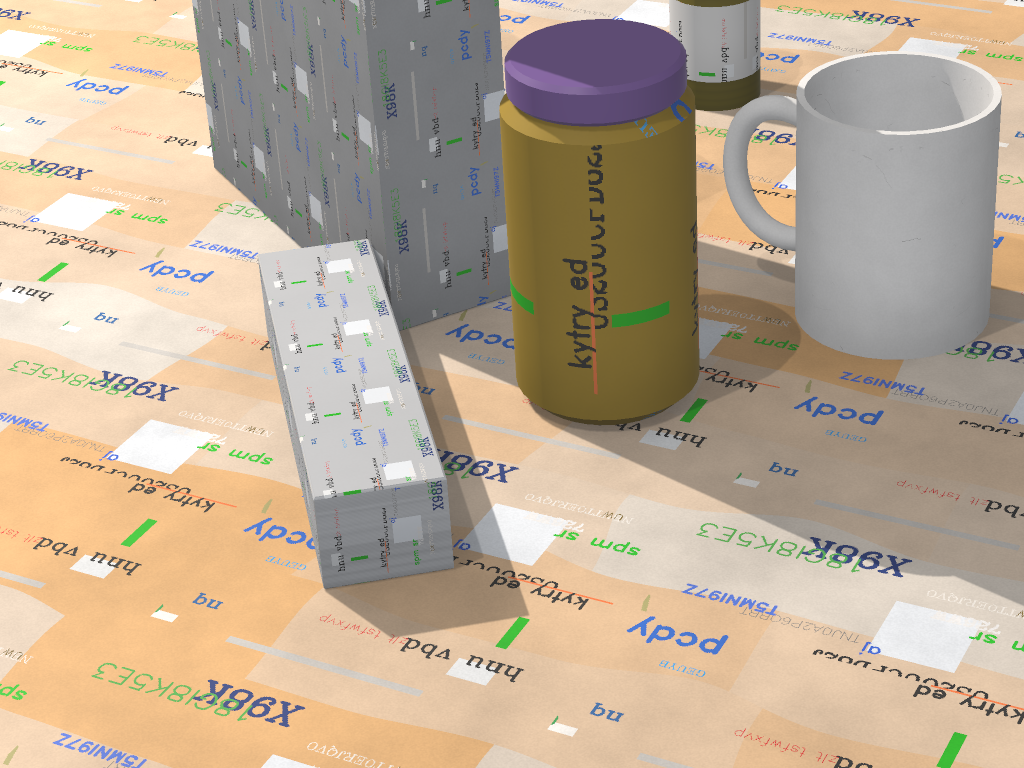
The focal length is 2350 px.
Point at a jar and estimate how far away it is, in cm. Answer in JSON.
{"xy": [601, 219], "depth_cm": 84.2}
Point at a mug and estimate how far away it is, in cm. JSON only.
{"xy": [884, 200], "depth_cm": 88.8}
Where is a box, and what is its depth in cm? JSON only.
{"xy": [354, 417], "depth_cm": 83.6}
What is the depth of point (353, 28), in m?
0.904
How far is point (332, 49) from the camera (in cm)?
93.0
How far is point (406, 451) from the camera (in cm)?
81.4
